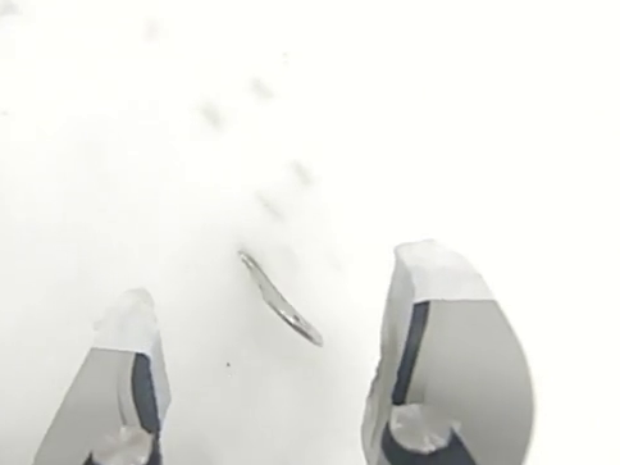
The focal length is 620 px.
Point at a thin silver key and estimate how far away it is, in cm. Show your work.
Position in the image: (281, 300)
Edge pixels: (238, 254), (315, 345)
Size in the image = sqrt((315 - 238)**2 + (345 - 254)**2) = 119 px
Physical size ~ 3.1 cm
Depth = focal length * physical size / size in the image = 620 * 3.1 / 119 = 16.2 cm
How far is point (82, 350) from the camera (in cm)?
14.9
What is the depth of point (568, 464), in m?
0.165
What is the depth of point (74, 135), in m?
0.160
